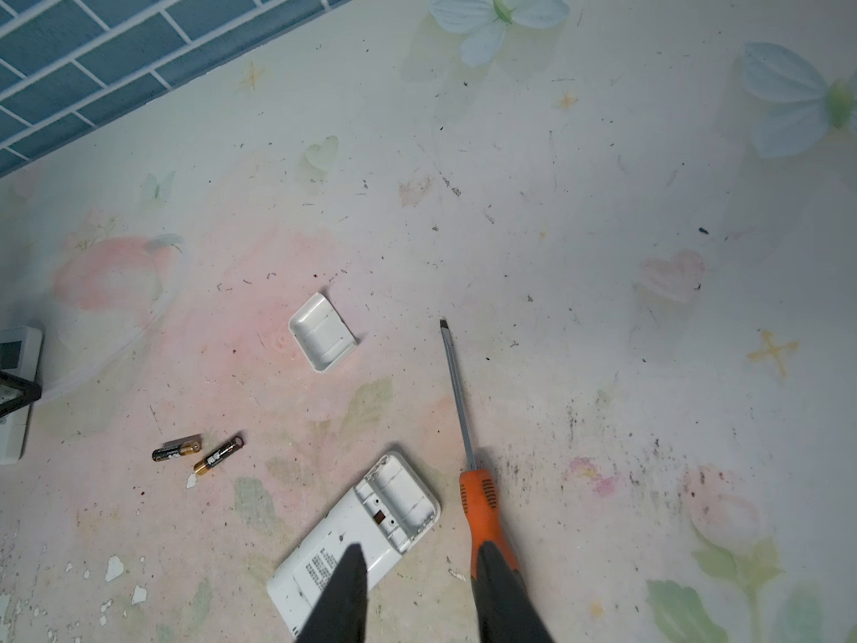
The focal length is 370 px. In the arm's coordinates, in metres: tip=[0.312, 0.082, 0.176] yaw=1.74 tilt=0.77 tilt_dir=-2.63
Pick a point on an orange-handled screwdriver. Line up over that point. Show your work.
Orange-handled screwdriver: at (480, 506)
Where the gripper would land: (486, 496)
Gap right in the image ≈ -0.004 m
Gap up in the image ≈ -0.005 m
Image right, in the arm's axes = (cos(yaw), sin(yaw)) = (cos(1.74), sin(1.74)) = (-0.168, 0.986)
Image up, in the arm's axes = (-sin(yaw), cos(yaw)) = (-0.986, -0.168)
Move = gap right * image right + gap up * image up = -0.004 * (-0.168, 0.986) + (-0.005) * (-0.986, -0.168) = (0.006, -0.003) m
Target = tip + move = (0.312, 0.082) + (0.006, -0.003) = (0.318, 0.079) m
Length of the move = sqrt(0.006^2 + (-0.003)^2) = 0.007 m
Lined up to begin with (within 0.02 m)? 0.007 < 0.02, so yes
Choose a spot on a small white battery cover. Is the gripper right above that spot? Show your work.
Small white battery cover: at (322, 331)
Where the gripper would land: (486, 496)
Gap right in the image ≈ -0.127 m
Gap up in the image ≈ 0.113 m
Image right, in the arm's axes = (cos(yaw), sin(yaw)) = (cos(1.74), sin(1.74)) = (-0.168, 0.986)
Image up, in the arm's axes = (-sin(yaw), cos(yaw)) = (-0.986, -0.168)
Move = gap right * image right + gap up * image up = -0.127 * (-0.168, 0.986) + 0.113 * (-0.986, -0.168) = (-0.090, -0.144) m
Target = tip + move = (0.312, 0.082) + (-0.090, -0.144) = (0.222, -0.062) m
Length of the move = sqrt((-0.090)^2 + (-0.144)^2) = 0.170 m
Lined up (within 0.02 m)? 0.170 >= 0.02, so no
